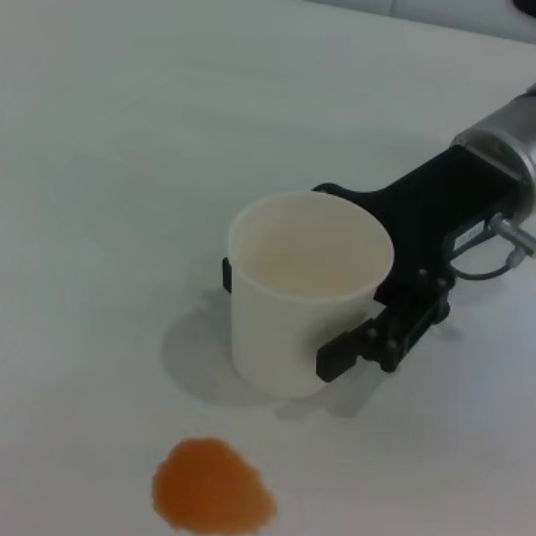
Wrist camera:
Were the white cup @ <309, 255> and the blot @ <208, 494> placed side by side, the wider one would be the white cup.
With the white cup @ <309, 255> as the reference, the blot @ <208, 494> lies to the left in the picture.
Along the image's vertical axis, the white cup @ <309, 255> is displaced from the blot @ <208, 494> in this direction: up.
